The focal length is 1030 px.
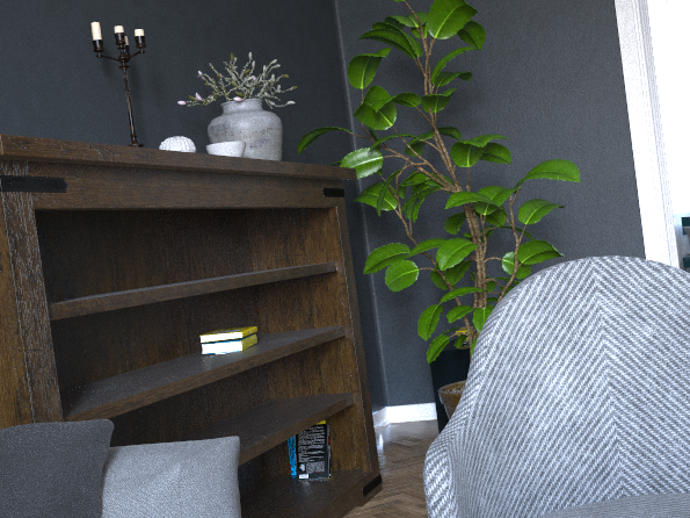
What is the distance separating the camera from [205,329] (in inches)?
136

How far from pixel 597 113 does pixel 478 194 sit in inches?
50.3

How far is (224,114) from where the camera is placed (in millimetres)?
3372

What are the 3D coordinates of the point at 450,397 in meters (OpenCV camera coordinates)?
(0.39, 0.51, 3.79)

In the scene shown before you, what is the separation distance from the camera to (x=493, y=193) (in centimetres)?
389

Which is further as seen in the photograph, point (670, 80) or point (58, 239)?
point (670, 80)

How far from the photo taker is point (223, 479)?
1.68 metres

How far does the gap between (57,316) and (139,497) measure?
0.68m

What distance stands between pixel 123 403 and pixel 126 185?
0.49 m

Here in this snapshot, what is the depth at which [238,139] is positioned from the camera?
3316 millimetres

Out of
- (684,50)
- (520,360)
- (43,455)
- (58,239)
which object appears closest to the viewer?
(43,455)

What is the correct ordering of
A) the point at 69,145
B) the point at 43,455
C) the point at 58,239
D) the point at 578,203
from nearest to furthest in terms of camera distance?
the point at 43,455 → the point at 69,145 → the point at 58,239 → the point at 578,203

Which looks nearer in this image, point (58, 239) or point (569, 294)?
point (569, 294)

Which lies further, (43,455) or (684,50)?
(684,50)

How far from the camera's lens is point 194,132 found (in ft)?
11.9

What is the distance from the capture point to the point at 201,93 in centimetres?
372

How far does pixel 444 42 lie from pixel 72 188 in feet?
10.1

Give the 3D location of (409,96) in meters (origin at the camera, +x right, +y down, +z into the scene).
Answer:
(0.24, -0.59, 3.77)

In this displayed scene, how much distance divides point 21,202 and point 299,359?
1.86 m

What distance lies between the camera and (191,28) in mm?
3716

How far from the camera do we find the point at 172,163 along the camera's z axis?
2518mm

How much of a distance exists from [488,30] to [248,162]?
233 cm

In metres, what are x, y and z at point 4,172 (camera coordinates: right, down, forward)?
(-0.64, -0.16, 2.02)
